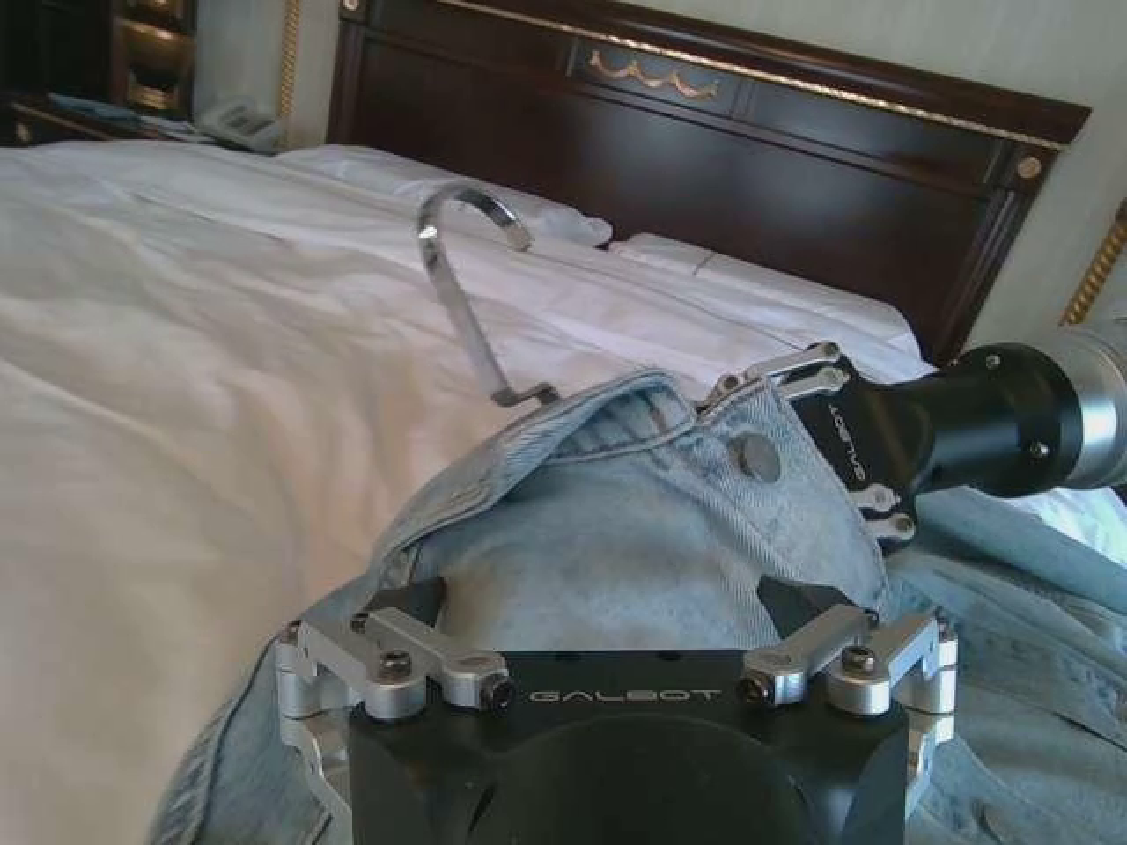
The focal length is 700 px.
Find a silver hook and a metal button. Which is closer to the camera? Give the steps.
Silver hook: pixel (490, 377), depth: about 72.3 cm
Metal button: pixel (761, 465), depth: about 26.8 cm
Comparison: 26.8 < 72.3
Answer: metal button
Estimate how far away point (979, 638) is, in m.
0.464
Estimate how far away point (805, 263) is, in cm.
180.5
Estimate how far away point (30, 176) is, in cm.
105.7
